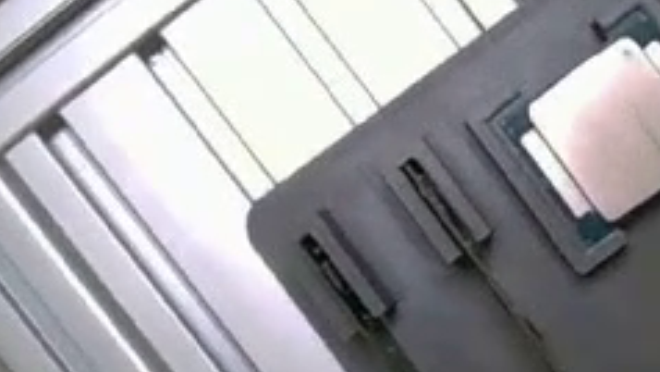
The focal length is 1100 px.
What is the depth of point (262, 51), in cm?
33.5
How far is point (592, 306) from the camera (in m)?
0.327
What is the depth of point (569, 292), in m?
0.327
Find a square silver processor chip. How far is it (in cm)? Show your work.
Location: (619, 126)
Opposite edges: (576, 71), (658, 189)
Span in pixels = sqrt((658 - 576)^2 + (189 - 71)^2) = 144 px
Actual span ≈ 4.1 cm
Depth = focal length * actual span / span in pixels = 1100 * 4.1 / 144 = 31.3 cm
